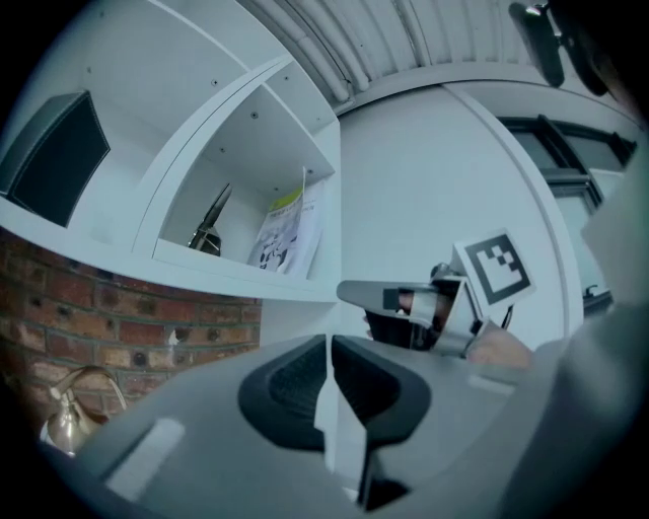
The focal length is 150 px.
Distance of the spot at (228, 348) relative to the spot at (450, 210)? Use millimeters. 883 mm
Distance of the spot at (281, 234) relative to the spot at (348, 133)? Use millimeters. 1120 mm
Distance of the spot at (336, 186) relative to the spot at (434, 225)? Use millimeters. 417 mm
